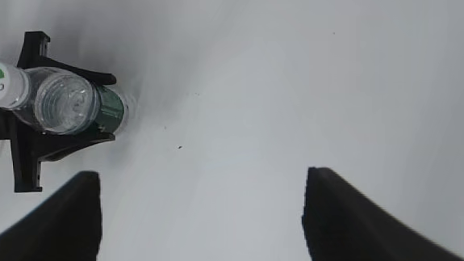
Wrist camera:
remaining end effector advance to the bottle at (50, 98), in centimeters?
Around 20.6cm forward.
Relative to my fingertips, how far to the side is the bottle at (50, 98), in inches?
4.8in to the left.
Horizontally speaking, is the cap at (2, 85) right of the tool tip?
no
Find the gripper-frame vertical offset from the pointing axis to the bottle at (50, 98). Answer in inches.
It's 1.9in down.
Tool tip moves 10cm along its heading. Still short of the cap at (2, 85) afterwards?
yes
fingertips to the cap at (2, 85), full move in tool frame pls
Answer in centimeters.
It's 13.9cm to the left, 2.3cm down and 16.9cm forward in the gripper's frame.
